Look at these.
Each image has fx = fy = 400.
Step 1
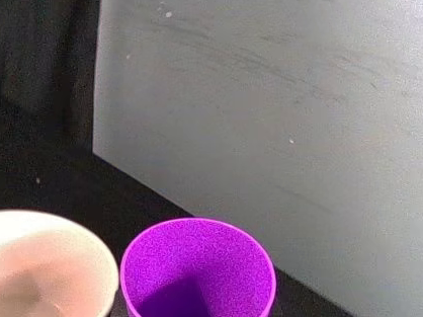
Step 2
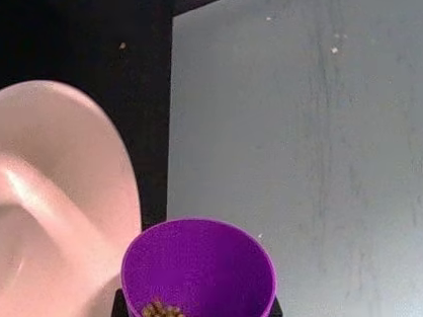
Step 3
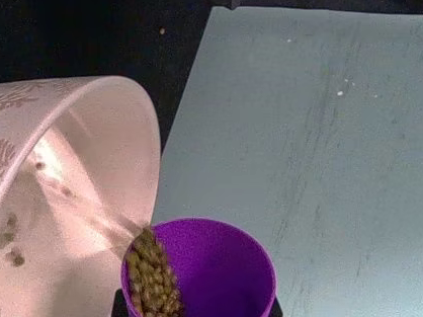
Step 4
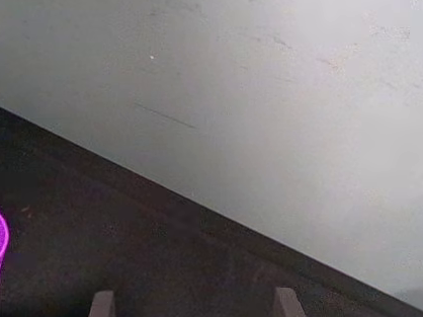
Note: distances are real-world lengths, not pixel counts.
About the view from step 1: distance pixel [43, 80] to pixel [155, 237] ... 81.8 centimeters
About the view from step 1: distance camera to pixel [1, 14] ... 77.9 centimeters
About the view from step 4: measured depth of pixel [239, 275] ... 33.7 centimeters
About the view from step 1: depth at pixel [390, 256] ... 69.5 centimeters
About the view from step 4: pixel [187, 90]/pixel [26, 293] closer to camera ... pixel [26, 293]
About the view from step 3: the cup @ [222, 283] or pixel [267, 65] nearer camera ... the cup @ [222, 283]
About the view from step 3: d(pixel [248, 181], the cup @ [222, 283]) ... 57.7 centimeters
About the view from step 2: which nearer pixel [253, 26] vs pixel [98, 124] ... pixel [98, 124]
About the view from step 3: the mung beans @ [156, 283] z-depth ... 15.6 centimeters
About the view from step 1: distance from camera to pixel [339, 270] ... 74.7 centimeters
